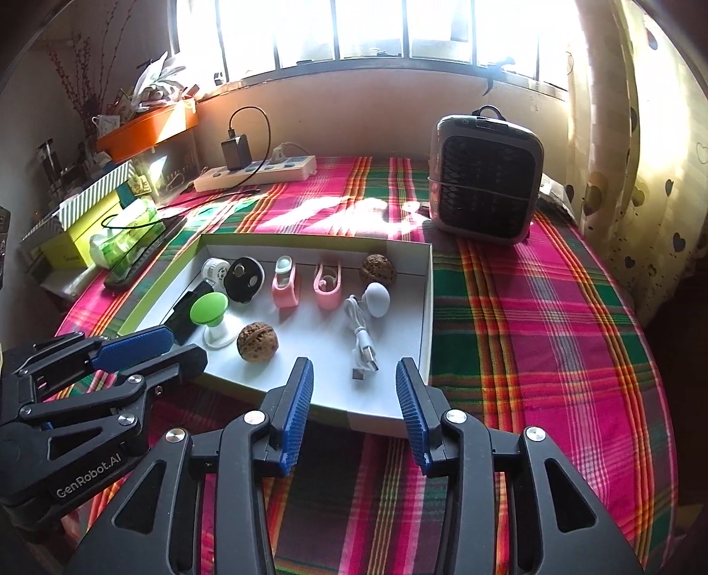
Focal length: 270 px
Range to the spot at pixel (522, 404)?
~0.150 m

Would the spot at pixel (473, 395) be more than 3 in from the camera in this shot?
yes

